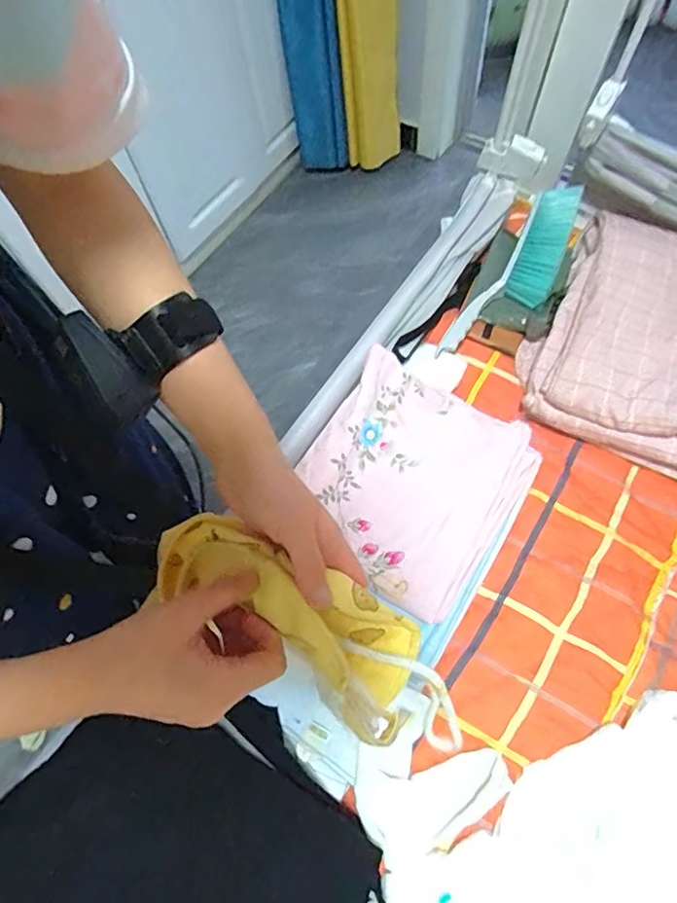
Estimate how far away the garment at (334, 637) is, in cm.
37.5
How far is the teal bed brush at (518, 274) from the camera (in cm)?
82.6
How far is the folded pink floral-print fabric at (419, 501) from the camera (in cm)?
67.8
